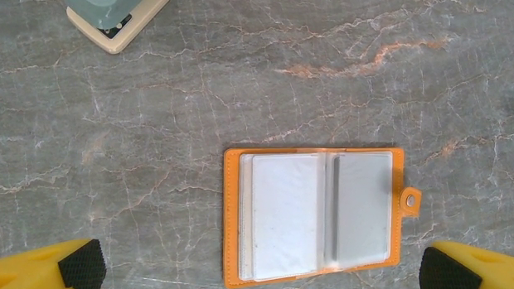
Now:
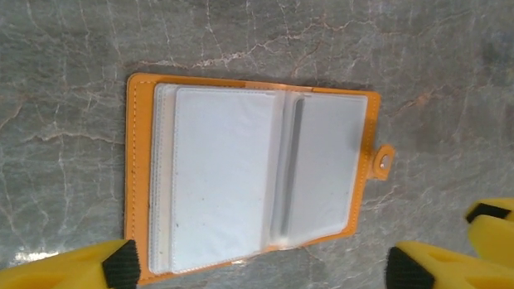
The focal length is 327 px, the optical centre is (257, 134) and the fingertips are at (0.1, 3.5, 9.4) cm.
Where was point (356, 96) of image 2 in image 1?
[382, 152]
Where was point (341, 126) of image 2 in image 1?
[372, 175]
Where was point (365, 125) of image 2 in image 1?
[393, 173]
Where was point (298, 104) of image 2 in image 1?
[335, 161]
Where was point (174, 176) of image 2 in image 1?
[253, 212]
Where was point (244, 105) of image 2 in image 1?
[297, 164]
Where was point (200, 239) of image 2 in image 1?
[272, 257]
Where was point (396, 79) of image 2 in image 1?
[419, 136]
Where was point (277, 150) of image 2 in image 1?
[323, 194]
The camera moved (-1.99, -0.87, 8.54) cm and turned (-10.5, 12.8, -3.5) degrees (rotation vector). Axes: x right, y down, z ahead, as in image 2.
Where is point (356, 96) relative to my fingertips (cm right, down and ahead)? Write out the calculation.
Same point in image 1: (382, 152)
Lens distortion: small
With the camera's turn undone = (382, 152) rotated by (10.5, -12.8, 3.5) degrees = (304, 97)
Shift in x = 304 - 356 = -52 px
Pixels from centre = 304 - 257 = 47 px
Depth = (focal length · move right - pixels from centre · move ahead) / shift = (327 · (-1.99) - 47 · 8.54) / (-52) = (-650.73 - 401.38) / (-52) = -1052.11 / (-52) = 20.2 cm
Right of the camera = (x - centre x) · depth / focal length = (356 - 257) · 20.2 / 327 = 6.1 cm
Down from the camera = (y - centre y) · depth / focal length = (96 - 134) · 20.2 / 327 = -2.3 cm
Offset = (right, down, depth) - fingertips = (6.1, -2.3, 20.2) - (0.1, 3.5, 9.4) = (6.0, -5.8, 10.8) cm
Between the fingers? no
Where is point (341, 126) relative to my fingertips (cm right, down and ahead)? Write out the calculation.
Same point in image 1: (372, 175)
Lens distortion: small
With the camera's turn undone = (372, 175) rotated by (10.5, -12.8, 3.5) degrees = (293, 118)
Shift in x = 293 - 341 = -48 px
Pixels from centre = 293 - 257 = 36 px
Depth = (focal length · move right - pixels from centre · move ahead) / shift = (327 · (-1.99) - 36 · 8.54) / (-48) = (-650.73 - 307.44) / (-48) = -958.17 / (-48) = 20.0 cm
Right of the camera = (x - centre x) · depth / focal length = (341 - 257) · 20.0 / 327 = 5.1 cm
Down from the camera = (y - centre y) · depth / focal length = (126 - 134) · 20.0 / 327 = -0.5 cm
Offset = (right, down, depth) - fingertips = (5.1, -0.5, 20.0) - (0.1, 3.5, 9.4) = (5.0, -4.0, 10.6) cm
Between the fingers? no
